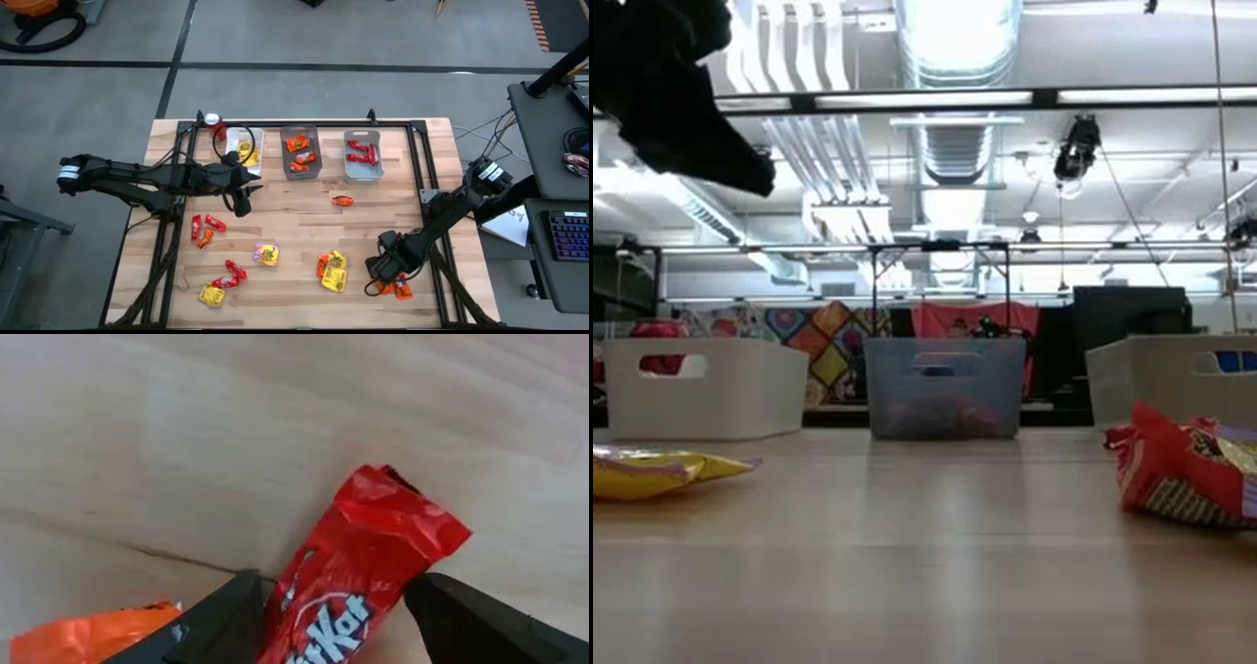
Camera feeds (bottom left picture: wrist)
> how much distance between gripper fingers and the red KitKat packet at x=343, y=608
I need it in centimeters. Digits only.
1.3
